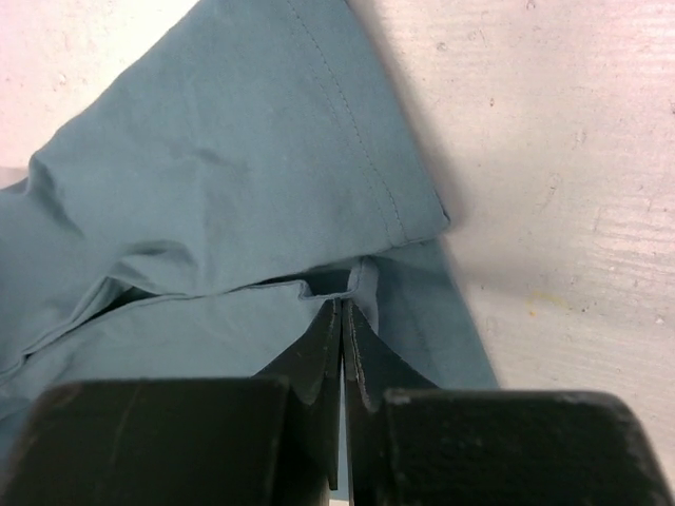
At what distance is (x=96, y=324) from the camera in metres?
0.23

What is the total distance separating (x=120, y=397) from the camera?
3.3 cm

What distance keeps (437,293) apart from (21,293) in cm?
24.7

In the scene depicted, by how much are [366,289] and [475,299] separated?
4.3 cm

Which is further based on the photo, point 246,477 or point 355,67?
point 355,67

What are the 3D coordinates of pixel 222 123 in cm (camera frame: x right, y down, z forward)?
(-5.0, -5.5, 16.8)

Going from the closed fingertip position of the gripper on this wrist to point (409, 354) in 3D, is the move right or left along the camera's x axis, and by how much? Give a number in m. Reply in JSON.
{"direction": "right", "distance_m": 0.029}

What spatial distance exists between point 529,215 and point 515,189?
1.1cm

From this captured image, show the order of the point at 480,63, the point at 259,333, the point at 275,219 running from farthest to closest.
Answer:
1. the point at 259,333
2. the point at 275,219
3. the point at 480,63

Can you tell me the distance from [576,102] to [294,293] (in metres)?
0.12

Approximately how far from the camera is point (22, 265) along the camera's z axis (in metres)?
0.24

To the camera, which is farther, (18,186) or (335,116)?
(18,186)

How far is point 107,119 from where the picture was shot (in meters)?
0.19

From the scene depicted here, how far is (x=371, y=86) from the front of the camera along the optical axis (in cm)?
14.2

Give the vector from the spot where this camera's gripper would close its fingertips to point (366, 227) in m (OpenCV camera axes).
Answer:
(0.009, -0.030, 0.009)

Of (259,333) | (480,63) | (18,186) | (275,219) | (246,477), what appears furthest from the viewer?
(18,186)

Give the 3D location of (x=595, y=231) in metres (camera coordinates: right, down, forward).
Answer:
(0.083, -0.009, 0.136)

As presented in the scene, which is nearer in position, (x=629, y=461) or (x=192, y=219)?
(x=629, y=461)

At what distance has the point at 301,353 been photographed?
94mm

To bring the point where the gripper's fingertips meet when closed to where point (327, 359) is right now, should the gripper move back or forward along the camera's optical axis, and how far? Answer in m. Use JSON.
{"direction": "back", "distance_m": 0.058}

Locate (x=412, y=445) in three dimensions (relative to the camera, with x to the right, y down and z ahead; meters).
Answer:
(0.005, 0.014, 0.031)

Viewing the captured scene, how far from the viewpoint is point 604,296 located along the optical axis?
0.14 meters

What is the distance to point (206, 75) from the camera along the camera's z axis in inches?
6.34

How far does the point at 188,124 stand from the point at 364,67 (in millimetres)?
80

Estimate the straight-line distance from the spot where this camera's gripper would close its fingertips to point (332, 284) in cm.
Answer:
3.0

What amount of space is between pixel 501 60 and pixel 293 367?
0.361ft

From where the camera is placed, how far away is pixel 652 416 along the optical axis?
0.507 ft
